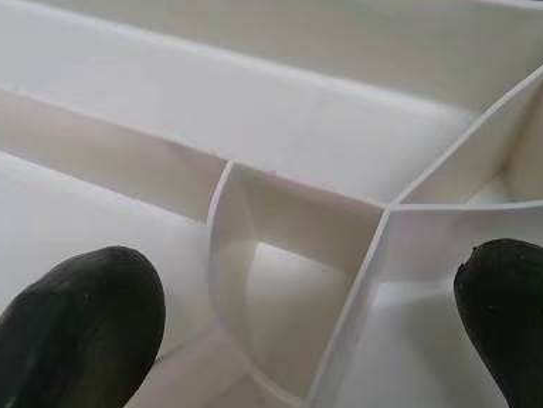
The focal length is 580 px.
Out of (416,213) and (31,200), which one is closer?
(416,213)

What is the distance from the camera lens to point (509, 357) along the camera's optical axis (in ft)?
0.278

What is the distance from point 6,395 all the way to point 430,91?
0.386ft

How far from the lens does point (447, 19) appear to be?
0.408 ft

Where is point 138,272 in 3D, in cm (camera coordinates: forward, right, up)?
(9.1, -2.1, -1.1)

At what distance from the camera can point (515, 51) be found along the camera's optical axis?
0.401ft

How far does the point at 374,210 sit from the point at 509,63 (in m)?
0.050

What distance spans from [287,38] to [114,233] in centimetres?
6.6

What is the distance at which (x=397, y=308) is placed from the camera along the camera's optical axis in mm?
116

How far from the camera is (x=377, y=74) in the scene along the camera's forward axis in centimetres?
14.6

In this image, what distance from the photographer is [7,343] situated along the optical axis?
6.3 cm

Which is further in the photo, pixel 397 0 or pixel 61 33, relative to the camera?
pixel 61 33

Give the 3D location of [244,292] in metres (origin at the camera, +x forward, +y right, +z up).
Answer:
(0.124, -0.006, -0.019)

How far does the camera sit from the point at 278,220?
122mm

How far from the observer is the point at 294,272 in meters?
0.127

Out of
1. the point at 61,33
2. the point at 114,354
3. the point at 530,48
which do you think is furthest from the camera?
the point at 61,33

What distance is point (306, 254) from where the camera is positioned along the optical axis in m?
0.128

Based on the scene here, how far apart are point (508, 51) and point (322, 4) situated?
0.043 metres

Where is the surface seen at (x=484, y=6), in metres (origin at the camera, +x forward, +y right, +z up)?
(0.118, 0.043, 0.039)

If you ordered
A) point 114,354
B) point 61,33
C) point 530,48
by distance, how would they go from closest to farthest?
point 114,354 → point 530,48 → point 61,33

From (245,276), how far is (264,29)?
66 millimetres

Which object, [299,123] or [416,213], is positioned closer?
[416,213]

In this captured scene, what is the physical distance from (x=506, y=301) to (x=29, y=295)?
67mm
